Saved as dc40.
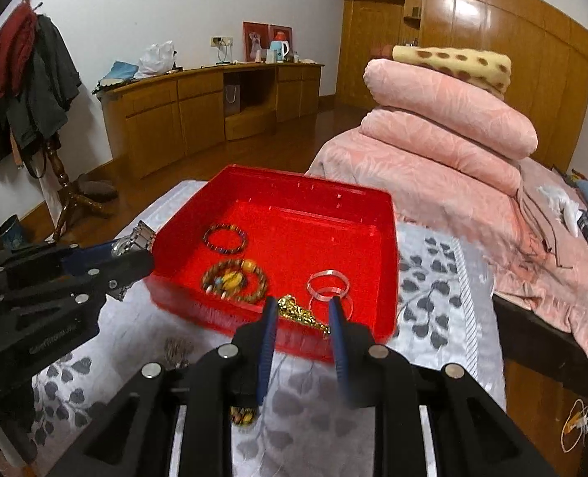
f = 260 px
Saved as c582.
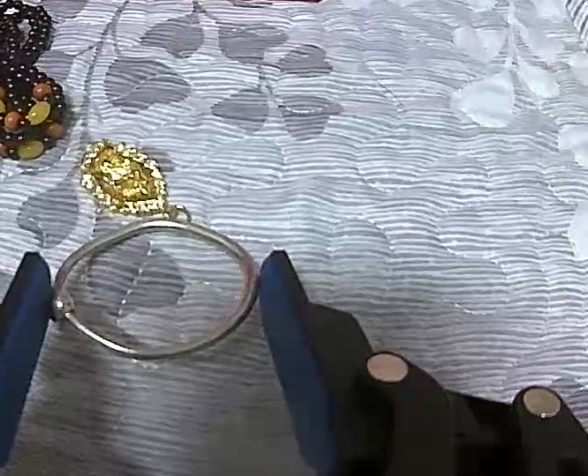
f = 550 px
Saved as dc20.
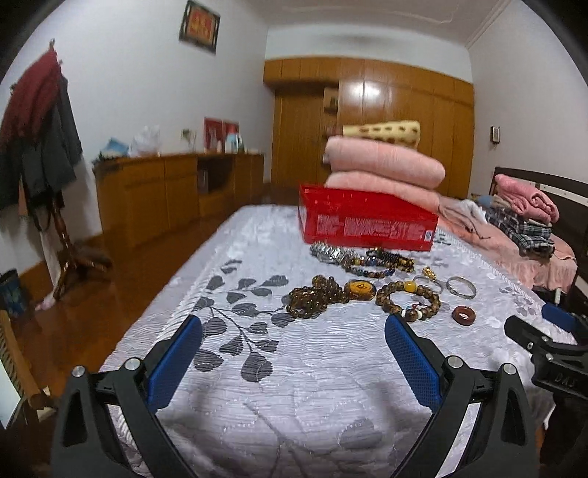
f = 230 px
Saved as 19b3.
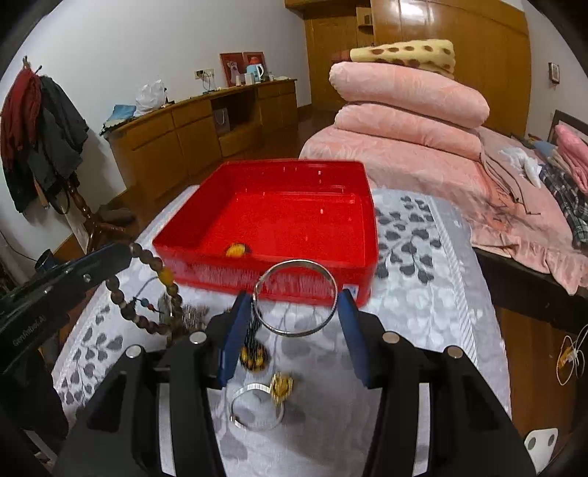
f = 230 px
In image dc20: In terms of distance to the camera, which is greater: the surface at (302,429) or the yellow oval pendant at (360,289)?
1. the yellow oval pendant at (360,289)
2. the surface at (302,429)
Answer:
1.
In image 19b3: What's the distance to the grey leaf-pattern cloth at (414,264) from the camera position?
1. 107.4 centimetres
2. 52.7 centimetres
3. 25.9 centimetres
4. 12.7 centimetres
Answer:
3.
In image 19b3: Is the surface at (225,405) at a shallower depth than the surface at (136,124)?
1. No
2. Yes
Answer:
2.
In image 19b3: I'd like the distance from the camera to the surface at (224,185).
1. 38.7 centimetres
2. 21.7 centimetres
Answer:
1.
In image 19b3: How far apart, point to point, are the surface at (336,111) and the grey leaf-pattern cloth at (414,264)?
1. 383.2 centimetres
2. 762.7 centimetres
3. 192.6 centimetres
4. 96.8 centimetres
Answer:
1.
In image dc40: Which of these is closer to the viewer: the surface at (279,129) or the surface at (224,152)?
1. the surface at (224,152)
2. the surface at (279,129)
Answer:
1.
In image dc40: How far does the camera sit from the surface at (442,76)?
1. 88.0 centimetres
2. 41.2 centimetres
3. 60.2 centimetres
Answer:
3.
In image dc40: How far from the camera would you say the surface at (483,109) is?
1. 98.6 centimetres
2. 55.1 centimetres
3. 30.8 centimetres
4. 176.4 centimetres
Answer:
2.
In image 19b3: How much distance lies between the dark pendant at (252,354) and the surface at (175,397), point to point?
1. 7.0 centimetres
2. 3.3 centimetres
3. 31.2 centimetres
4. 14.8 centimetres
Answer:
4.
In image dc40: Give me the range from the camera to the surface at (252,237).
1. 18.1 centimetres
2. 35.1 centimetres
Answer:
2.
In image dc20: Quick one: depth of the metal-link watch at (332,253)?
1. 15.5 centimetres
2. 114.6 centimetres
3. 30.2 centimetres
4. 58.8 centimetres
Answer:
3.
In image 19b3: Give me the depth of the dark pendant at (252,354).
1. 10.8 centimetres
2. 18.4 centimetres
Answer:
2.
